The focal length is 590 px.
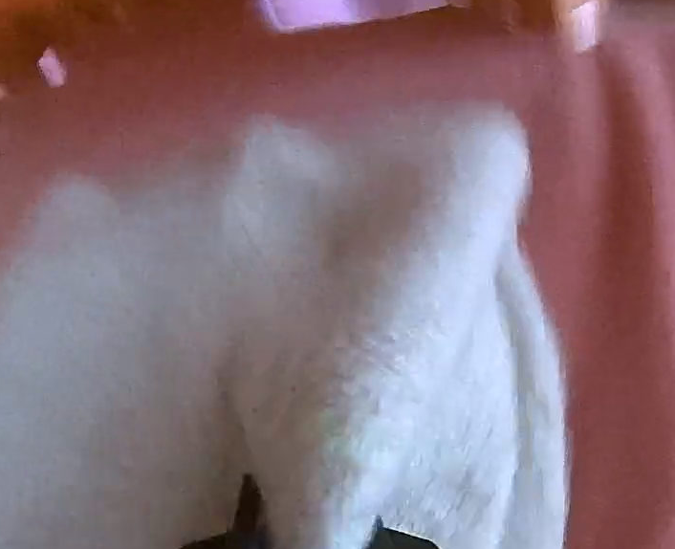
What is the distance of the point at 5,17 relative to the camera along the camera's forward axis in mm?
472

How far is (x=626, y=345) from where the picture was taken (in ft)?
0.623

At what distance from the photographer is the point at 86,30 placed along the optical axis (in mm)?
498

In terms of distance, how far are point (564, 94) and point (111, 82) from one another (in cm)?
39.0

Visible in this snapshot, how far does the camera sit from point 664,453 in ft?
0.531

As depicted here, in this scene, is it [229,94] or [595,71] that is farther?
[229,94]

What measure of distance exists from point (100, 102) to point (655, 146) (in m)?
0.432

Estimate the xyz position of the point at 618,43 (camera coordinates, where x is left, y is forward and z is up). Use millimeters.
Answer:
(-159, 291, 134)

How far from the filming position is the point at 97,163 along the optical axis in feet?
1.344

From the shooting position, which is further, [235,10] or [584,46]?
[235,10]

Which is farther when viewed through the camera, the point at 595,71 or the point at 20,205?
the point at 20,205

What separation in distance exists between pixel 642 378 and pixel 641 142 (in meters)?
0.122

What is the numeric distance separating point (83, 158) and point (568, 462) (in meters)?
0.400

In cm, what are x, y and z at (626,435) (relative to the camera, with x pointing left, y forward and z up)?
(-9.5, 17.1, -5.0)

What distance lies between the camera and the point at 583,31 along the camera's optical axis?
294 mm

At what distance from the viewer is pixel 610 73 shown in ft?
0.918

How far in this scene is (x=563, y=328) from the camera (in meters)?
0.203

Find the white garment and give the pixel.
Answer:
[399,357]
